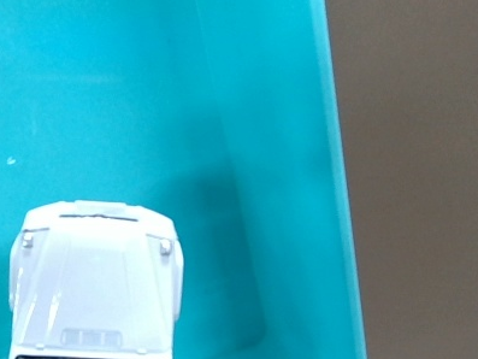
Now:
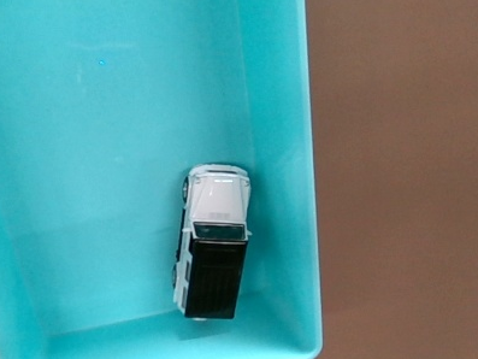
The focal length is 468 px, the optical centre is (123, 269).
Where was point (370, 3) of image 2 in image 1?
out of view
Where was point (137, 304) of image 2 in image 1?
out of view
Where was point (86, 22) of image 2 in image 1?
out of view
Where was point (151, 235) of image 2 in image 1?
hidden
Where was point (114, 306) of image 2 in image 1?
out of view
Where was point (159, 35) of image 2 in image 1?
out of view
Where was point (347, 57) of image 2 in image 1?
out of view
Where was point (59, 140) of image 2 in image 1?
out of view
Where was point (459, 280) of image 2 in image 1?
out of view
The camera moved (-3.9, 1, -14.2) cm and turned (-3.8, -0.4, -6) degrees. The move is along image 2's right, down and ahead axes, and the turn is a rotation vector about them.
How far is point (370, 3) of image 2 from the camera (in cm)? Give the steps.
In image 1: out of view, so can't triangulate
Estimated depth ≈ 34.1 cm
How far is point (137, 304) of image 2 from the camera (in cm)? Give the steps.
In image 1: out of view, so can't triangulate
Estimated depth ≈ 44.5 cm
